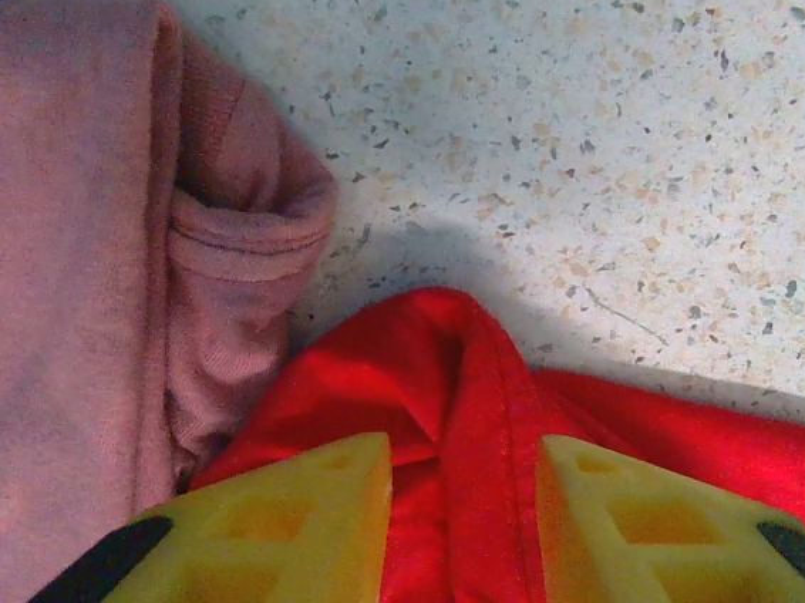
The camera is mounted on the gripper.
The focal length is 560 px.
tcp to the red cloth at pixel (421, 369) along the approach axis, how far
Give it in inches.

1.0 inches.

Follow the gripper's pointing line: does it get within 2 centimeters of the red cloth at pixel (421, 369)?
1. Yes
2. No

1

